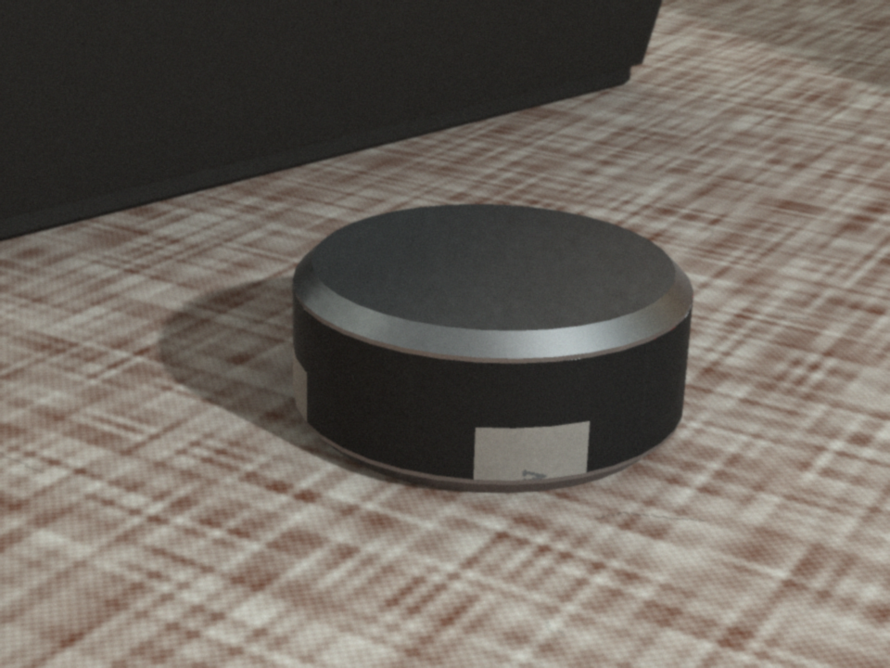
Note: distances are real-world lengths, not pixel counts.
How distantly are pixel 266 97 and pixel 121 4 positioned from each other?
0.07 metres

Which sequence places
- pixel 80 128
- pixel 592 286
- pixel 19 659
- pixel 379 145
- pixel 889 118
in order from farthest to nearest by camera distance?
pixel 889 118 → pixel 379 145 → pixel 80 128 → pixel 592 286 → pixel 19 659

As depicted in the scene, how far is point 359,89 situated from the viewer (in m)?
0.53

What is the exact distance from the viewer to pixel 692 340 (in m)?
0.41

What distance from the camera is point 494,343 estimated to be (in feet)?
1.04

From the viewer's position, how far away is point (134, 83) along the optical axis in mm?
461

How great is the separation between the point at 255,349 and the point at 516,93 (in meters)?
0.23

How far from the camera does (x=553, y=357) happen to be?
317 mm

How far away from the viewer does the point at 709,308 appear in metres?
0.43

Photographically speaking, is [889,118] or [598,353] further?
[889,118]

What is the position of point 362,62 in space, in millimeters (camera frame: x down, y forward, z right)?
(-85, 523, -26)

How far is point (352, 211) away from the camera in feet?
1.61

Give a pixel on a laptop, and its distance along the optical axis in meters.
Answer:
(269,86), 0.499 meters

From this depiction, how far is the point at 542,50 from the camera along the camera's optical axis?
58.8cm

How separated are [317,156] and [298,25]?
0.05m

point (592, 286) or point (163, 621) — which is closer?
point (163, 621)

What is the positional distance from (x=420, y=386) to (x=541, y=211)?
7.9 centimetres

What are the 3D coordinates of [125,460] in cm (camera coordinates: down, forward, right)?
(2.6, 34.0, -6.5)
